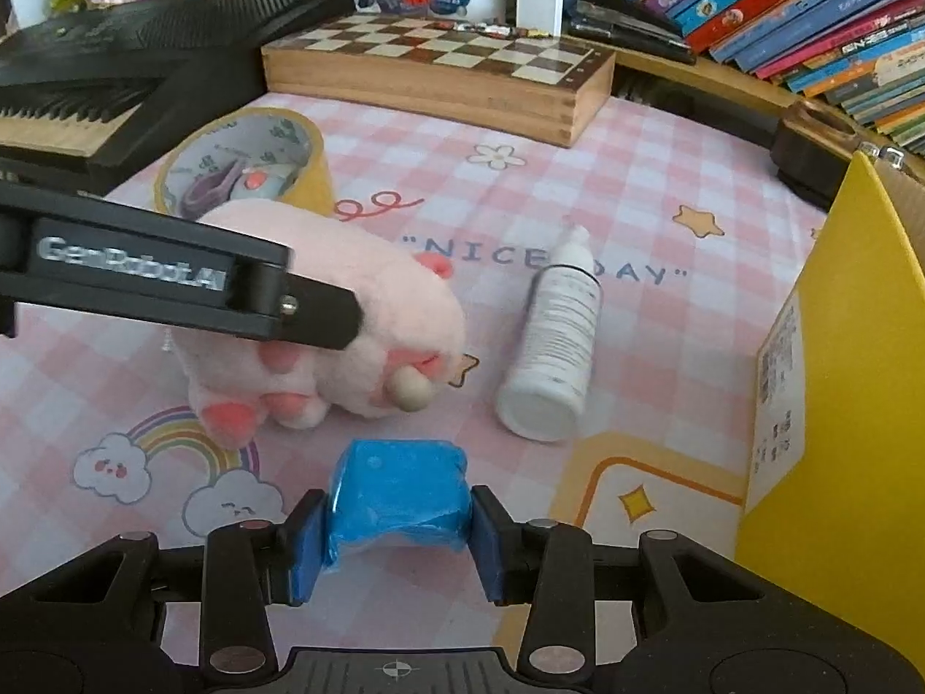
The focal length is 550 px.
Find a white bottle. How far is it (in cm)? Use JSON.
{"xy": [541, 396], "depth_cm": 18.9}
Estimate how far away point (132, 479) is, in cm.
20.2
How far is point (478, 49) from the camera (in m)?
0.38
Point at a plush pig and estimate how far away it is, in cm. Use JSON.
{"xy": [407, 347], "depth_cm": 17.8}
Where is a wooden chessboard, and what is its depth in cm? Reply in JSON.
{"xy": [537, 87], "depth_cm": 33.9}
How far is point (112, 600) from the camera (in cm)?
6.4
